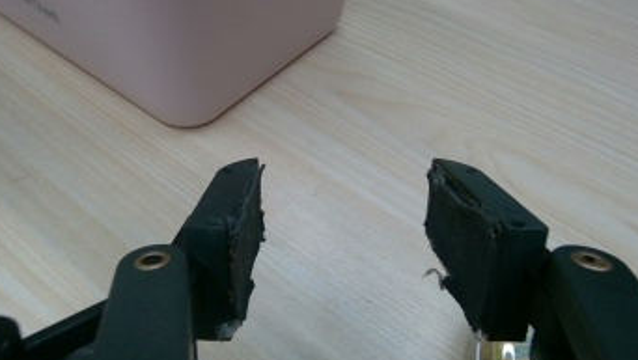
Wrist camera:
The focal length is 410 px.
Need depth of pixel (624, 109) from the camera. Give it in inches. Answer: 9.9 inches
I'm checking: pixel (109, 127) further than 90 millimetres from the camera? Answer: yes
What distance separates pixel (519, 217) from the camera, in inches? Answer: 2.9 inches
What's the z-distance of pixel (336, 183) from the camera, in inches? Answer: 7.4 inches
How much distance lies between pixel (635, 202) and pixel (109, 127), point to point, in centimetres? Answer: 26.1 centimetres
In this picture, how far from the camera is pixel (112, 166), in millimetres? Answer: 179 millimetres
